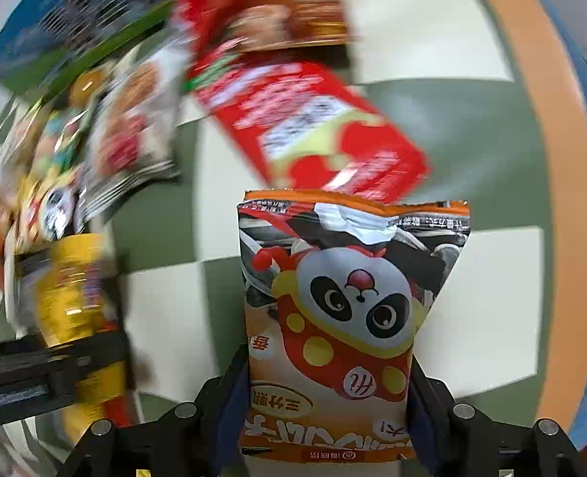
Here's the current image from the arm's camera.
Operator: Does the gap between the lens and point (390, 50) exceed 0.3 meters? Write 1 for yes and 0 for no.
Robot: 0
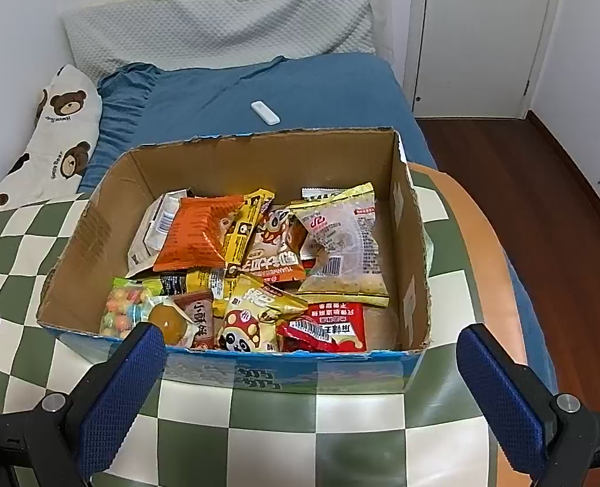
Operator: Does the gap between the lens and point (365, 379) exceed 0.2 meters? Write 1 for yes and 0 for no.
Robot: 1
